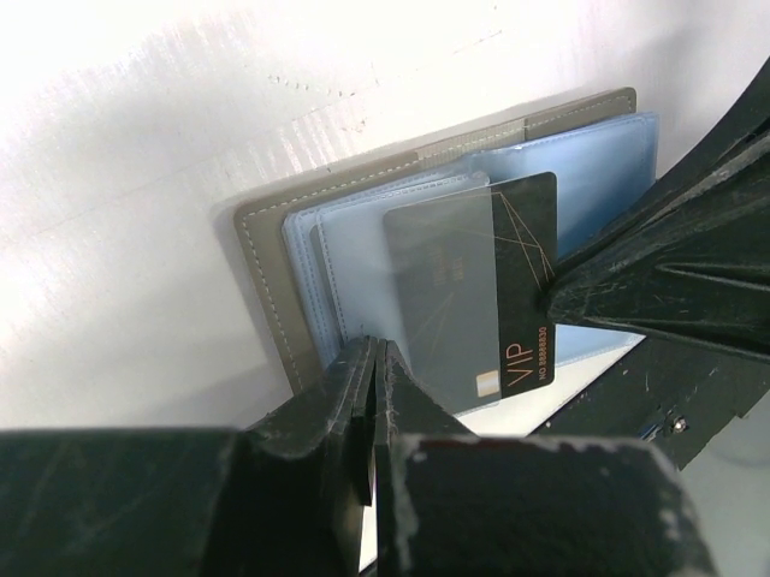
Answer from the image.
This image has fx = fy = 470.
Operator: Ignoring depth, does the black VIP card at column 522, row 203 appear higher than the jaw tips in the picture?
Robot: yes
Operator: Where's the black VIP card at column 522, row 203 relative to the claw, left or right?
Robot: right
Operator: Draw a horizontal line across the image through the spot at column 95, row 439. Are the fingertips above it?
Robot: yes
